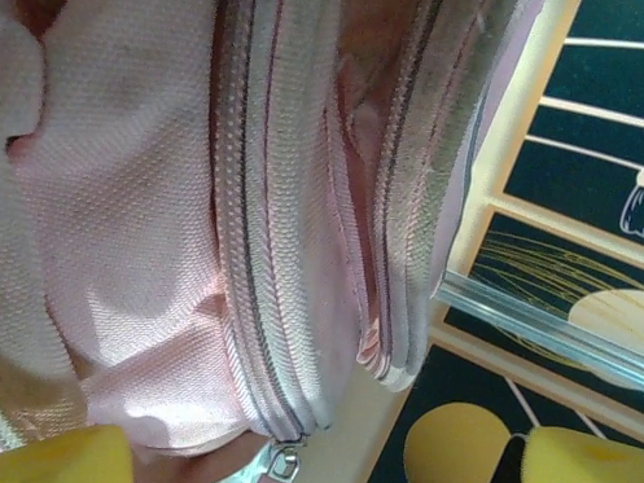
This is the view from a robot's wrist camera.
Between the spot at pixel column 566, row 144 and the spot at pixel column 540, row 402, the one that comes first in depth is the spot at pixel column 566, row 144.
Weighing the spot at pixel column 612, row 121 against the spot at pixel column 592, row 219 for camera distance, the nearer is the spot at pixel column 612, row 121.
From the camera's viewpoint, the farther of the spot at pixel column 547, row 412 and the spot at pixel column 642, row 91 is the spot at pixel column 547, row 412.
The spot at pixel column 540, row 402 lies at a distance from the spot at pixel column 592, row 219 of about 0.35 m.
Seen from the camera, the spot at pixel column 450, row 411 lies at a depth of 0.82 m.
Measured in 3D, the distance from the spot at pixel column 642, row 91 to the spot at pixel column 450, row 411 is 0.55 m.
